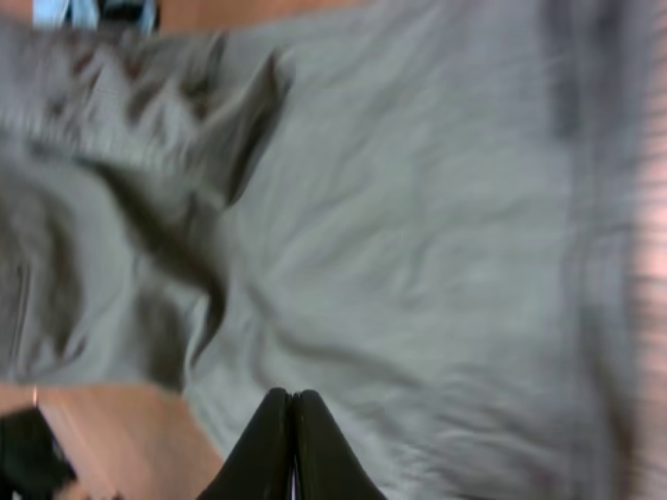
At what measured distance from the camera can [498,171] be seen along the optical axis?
0.645 feet

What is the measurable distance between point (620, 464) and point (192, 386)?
29.0 cm

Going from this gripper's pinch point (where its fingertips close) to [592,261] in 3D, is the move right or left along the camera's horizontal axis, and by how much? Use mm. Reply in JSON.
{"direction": "right", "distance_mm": 103}

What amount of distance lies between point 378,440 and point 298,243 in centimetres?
12.1

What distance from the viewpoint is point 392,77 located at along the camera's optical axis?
232 millimetres

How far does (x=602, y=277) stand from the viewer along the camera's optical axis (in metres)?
0.172

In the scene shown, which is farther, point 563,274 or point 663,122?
point 563,274

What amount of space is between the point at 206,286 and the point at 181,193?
0.239 ft

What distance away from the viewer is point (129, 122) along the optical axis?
28.8 cm

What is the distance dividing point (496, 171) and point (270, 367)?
18.7 cm

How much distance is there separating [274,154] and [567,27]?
17.5 cm

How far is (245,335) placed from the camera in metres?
0.317

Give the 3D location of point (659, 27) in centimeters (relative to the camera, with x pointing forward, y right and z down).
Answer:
(15.9, 10.8, -7.4)

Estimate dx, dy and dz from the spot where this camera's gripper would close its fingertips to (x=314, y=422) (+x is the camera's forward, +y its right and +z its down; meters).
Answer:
(-0.020, 0.006, -0.006)

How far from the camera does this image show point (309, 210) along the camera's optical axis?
0.900 feet

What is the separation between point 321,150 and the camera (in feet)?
0.874

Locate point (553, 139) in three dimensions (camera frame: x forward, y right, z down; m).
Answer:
(0.182, 0.085, -0.043)

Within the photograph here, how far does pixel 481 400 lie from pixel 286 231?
15.0 centimetres

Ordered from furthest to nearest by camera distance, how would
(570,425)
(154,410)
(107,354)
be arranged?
(154,410), (107,354), (570,425)

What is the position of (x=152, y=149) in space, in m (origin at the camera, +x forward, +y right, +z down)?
(0.293, -0.122, -0.068)

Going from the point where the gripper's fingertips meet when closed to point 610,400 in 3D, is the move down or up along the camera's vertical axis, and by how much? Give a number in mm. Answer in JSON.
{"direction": "down", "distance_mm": 20}

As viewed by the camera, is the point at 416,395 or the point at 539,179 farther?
the point at 416,395

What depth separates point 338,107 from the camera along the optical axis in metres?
0.257

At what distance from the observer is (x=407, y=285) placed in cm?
22.8

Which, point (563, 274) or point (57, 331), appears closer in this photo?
point (563, 274)

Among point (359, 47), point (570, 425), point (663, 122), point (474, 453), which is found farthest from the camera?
point (359, 47)

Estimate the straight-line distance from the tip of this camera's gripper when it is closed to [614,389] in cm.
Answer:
13.3
